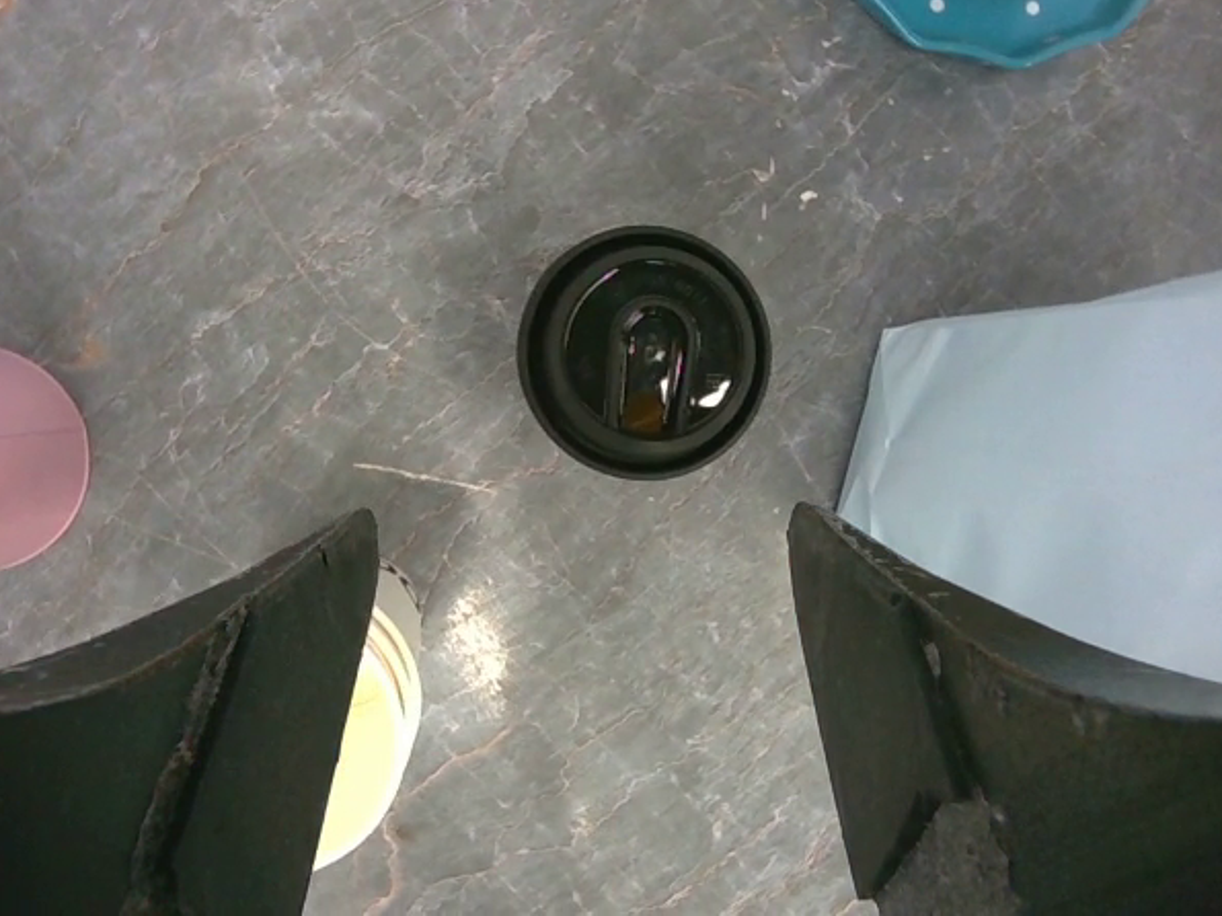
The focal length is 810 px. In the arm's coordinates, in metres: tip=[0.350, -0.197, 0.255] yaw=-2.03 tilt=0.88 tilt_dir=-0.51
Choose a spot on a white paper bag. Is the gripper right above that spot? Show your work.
White paper bag: pixel (1046, 452)
Spot straight below the gripper: (558, 464)
Offset right in the image ≈ 0.156 m
Offset up in the image ≈ 0.008 m
Image right, in the arm's axes = (cos(yaw), sin(yaw)) = (cos(-2.03), sin(-2.03)) = (-0.443, -0.896)
Image up, in the arm's axes = (-sin(yaw), cos(yaw)) = (0.896, -0.443)
Move = offset right · image right + offset up · image up = 0.156 · (-0.443, -0.896) + 0.008 · (0.896, -0.443) = (-0.062, -0.143) m
Goal = tip + move = (0.350, -0.197) + (-0.062, -0.143) = (0.288, -0.340) m
Distance to move = √((-0.062)² + (-0.143)²) = 0.156 m
Lined up (within 0.02 m)? 0.156 ≥ 0.02, so no
